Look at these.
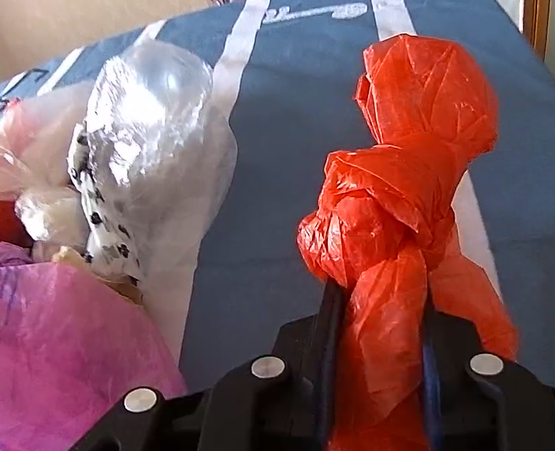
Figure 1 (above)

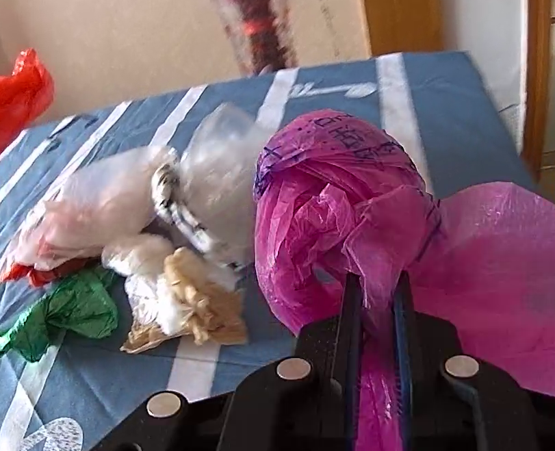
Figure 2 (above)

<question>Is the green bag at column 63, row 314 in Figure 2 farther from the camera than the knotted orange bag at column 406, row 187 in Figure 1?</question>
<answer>yes</answer>
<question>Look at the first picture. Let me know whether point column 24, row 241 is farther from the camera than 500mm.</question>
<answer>no</answer>
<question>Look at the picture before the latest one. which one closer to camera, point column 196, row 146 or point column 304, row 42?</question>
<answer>point column 196, row 146</answer>
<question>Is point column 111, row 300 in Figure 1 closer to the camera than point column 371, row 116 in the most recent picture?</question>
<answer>yes</answer>
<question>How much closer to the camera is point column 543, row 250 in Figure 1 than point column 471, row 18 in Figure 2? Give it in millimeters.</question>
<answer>605mm</answer>
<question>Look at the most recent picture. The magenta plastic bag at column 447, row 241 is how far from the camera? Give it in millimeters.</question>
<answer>122mm</answer>
